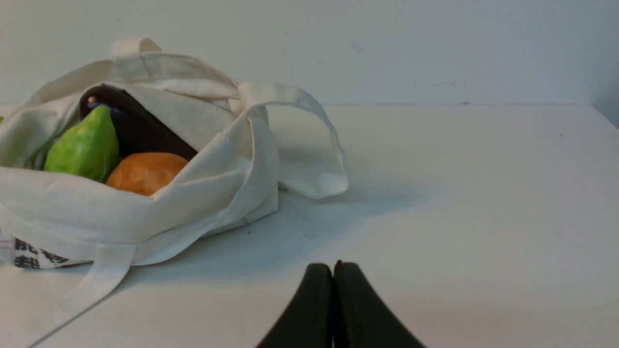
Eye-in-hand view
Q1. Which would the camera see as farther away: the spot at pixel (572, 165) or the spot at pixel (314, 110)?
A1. the spot at pixel (572, 165)

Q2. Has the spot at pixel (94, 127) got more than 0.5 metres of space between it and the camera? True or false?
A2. false

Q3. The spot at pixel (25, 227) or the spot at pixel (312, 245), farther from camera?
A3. the spot at pixel (312, 245)

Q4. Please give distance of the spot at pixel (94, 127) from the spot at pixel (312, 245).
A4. 0.174 metres

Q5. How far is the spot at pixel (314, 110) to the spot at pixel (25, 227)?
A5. 0.204 metres

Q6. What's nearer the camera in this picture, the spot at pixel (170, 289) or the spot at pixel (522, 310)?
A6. the spot at pixel (522, 310)

